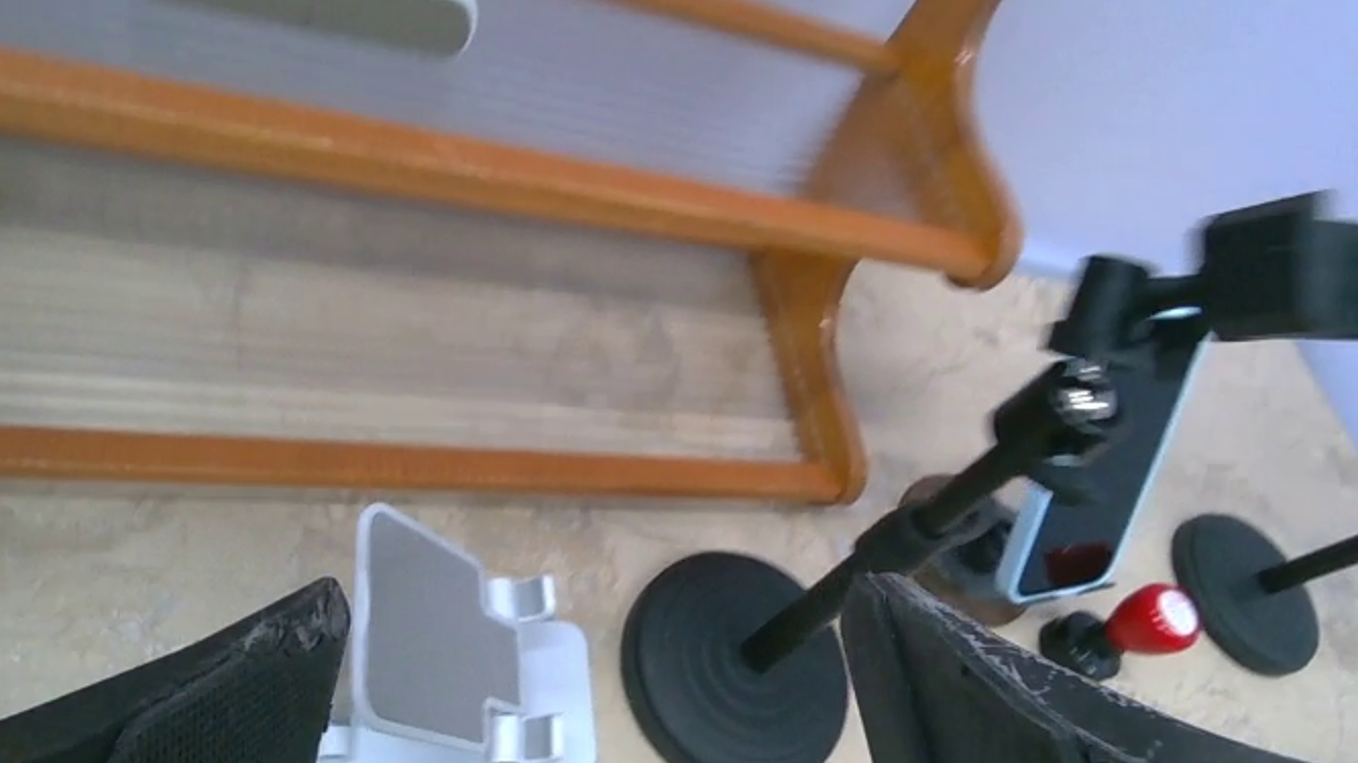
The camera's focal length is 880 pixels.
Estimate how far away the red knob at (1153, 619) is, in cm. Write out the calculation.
Real span ≈ 3.5 cm
Edge pixels: (1153, 584), (1153, 654)
Span in pixels = 654 − 584 = 70 px
Depth = focal length × real span ÷ span in pixels = 880 × 3.5 ÷ 70 = 44.0 cm
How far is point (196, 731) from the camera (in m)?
0.099
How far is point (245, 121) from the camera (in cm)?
25.8
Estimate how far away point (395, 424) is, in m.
0.399
